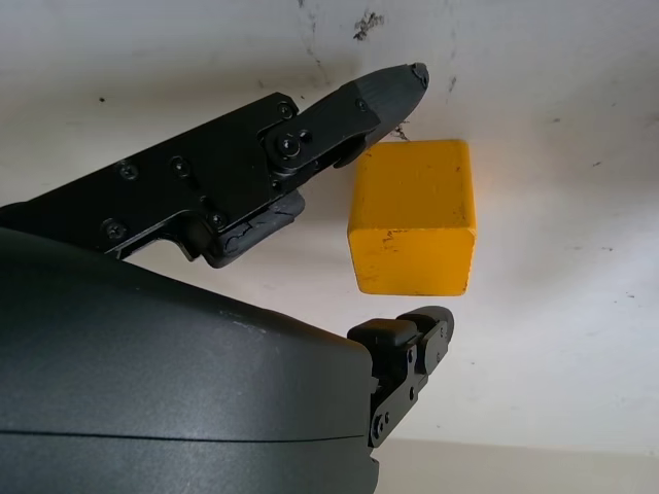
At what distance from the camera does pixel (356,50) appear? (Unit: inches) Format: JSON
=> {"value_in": 5}
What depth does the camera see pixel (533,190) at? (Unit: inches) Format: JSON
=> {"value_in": 7}
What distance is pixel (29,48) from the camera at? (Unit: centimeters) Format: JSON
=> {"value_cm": 16}
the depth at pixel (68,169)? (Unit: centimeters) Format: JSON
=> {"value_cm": 21}
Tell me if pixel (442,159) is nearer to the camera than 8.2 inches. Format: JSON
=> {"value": true}
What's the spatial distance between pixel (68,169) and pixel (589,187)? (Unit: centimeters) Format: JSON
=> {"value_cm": 25}
